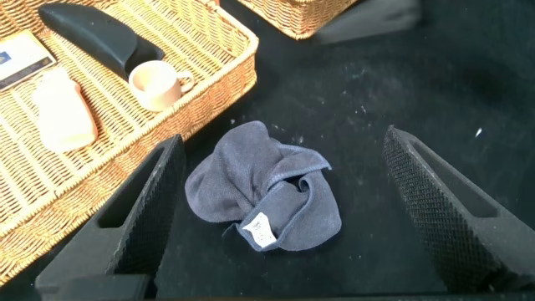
If the wicker basket @ (62, 191) were knocked straight sideways toward the closer of the photo's left and right edges, which edge would it head for, left or right?
Answer: Left.
If the wicker basket @ (62, 191) gets towed away from the middle of the image, which side goes first, left or right?
Answer: Left.
On a centred gripper, which side is a bumper pad against the cup @ (156, 89) least needed, right or left?
Answer: Right.
